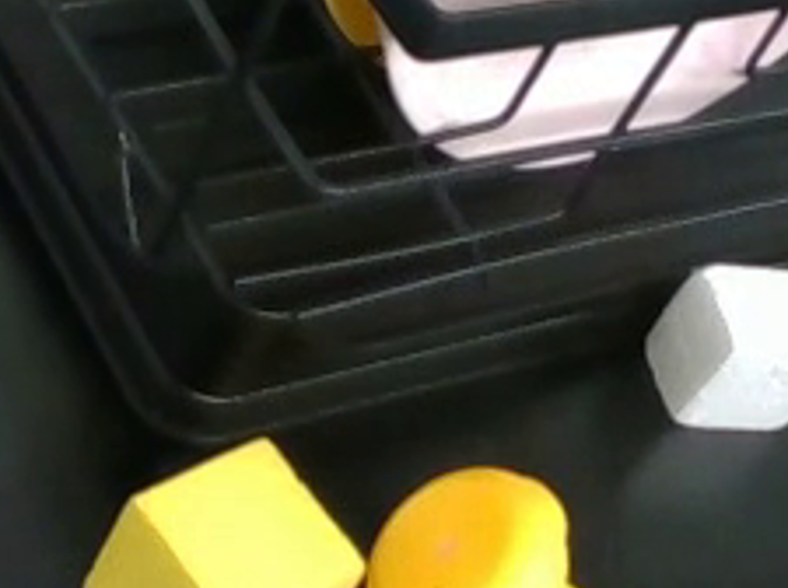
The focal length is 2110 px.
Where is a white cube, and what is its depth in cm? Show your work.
Location: (747, 344)
Edge pixels: (747, 267), (747, 428)
Size in the image = 428 − 267 = 161 px
Actual size ≈ 4.2 cm
Depth = focal length × actual size / size in the image = 2110 × 4.2 / 161 = 55.0 cm
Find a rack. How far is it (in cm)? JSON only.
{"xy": [155, 106], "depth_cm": 51.6}
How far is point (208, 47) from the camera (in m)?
0.54
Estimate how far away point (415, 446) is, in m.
0.50
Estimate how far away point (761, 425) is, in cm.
54.4
